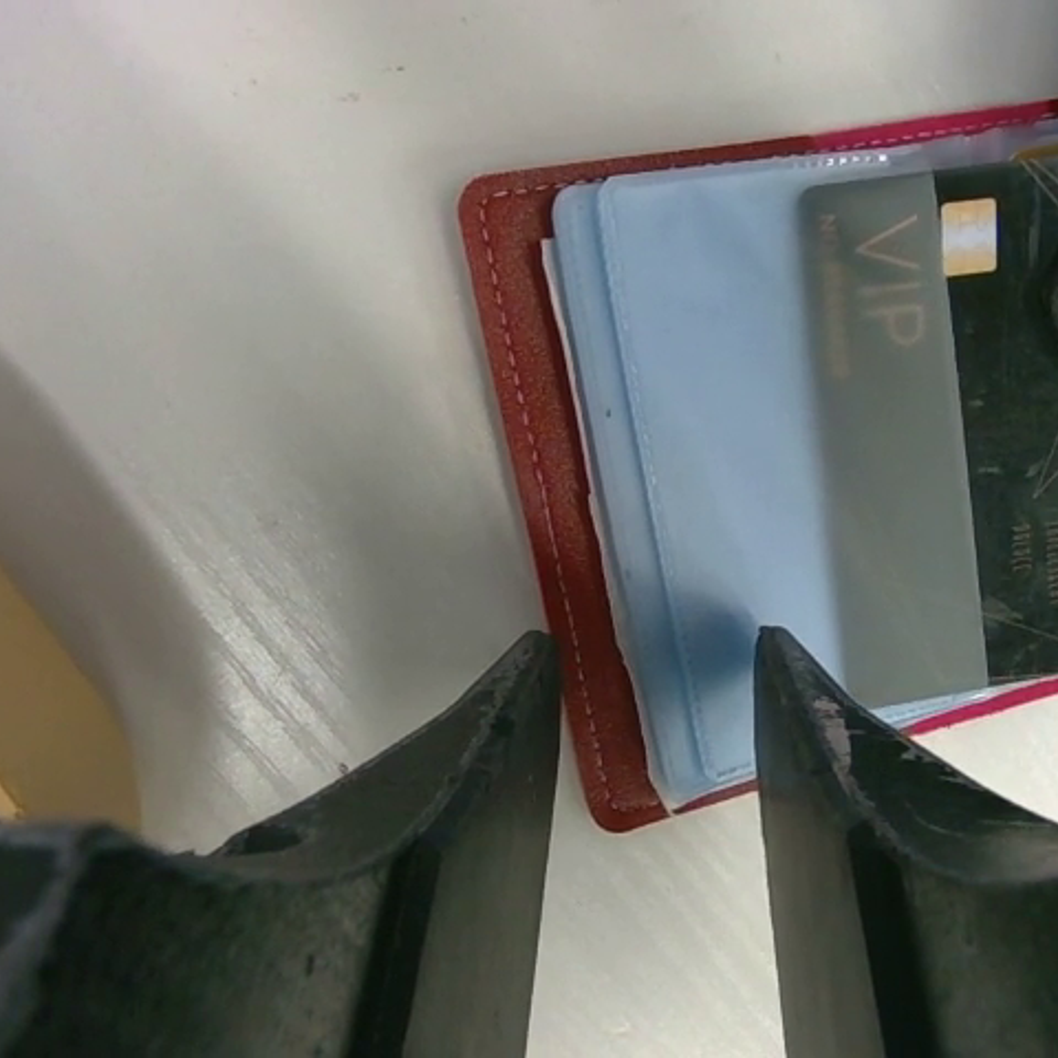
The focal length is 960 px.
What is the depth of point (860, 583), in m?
0.15
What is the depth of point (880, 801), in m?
0.08
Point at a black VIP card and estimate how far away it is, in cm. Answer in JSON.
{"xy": [959, 230], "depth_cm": 14.8}
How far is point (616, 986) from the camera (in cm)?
16.1
